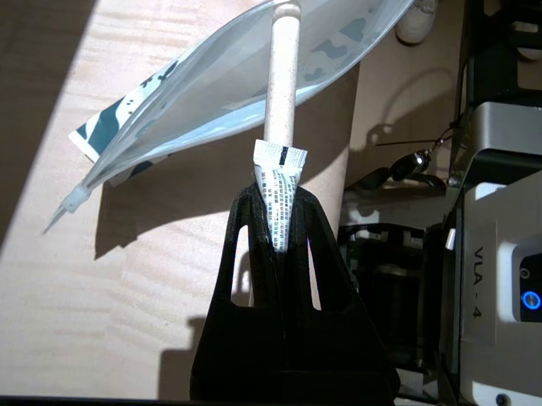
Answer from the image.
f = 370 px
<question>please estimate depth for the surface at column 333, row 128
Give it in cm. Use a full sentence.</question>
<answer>From where the picture was taken, the surface at column 333, row 128 is about 26.5 cm away.</answer>
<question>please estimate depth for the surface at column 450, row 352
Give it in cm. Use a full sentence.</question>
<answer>From the viewpoint of this photo, the surface at column 450, row 352 is 34.7 cm away.</answer>
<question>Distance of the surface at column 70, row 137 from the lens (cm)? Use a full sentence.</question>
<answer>Relative to the camera, the surface at column 70, row 137 sits at a depth of 23.6 cm.</answer>
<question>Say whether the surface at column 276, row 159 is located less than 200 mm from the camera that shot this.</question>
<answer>Yes</answer>
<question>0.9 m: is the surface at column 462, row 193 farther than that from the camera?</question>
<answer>No</answer>
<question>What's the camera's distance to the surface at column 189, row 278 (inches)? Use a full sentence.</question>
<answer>The z-distance from the camera to the surface at column 189, row 278 is 8.7 in.</answer>
